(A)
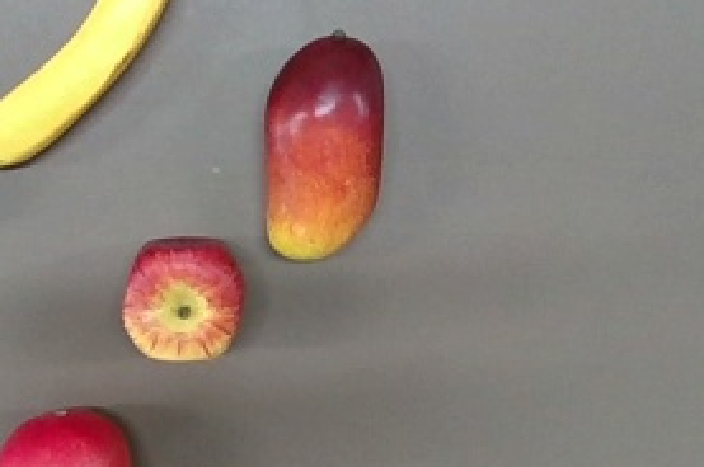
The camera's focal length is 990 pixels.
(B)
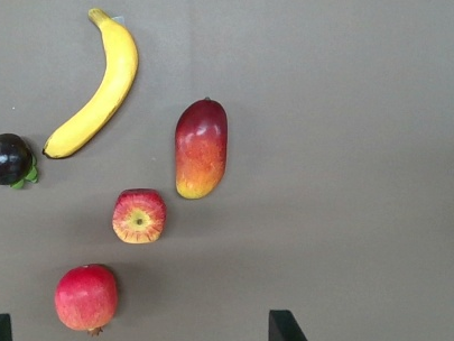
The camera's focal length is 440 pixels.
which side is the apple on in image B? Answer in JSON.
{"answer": "left"}
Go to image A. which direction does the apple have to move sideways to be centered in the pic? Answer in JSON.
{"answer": "right"}
